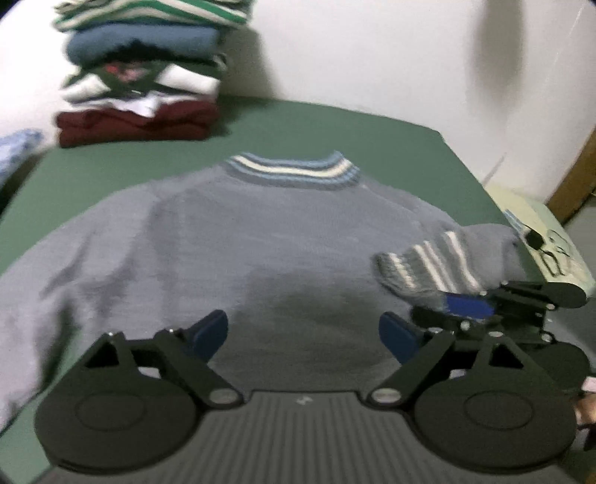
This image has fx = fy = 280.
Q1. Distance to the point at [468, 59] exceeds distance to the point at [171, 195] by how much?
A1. ~201 mm

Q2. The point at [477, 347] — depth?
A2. ~79 mm

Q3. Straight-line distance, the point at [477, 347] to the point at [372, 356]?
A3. ~125 mm

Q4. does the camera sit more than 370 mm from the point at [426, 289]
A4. no

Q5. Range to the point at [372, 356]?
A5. ~194 mm

